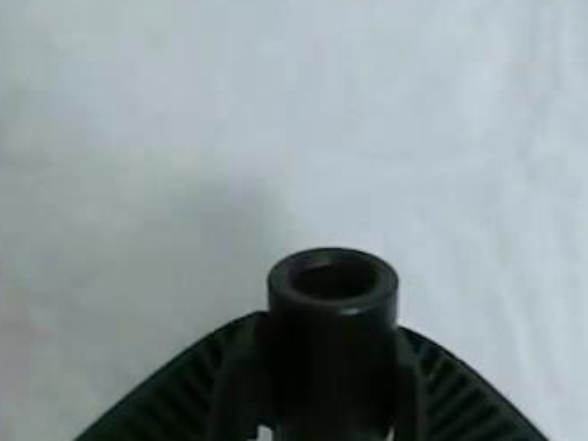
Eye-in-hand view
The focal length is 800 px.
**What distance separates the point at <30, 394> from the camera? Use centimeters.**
~15.3 cm

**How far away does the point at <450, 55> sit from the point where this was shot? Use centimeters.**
~14.6 cm

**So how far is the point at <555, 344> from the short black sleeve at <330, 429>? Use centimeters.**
~4.8 cm

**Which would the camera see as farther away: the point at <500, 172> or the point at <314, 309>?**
the point at <500, 172>

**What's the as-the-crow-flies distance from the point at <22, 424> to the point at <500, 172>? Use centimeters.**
~10.1 cm

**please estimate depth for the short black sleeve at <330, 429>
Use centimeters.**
~12.4 cm

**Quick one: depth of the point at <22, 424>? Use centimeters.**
~15.3 cm

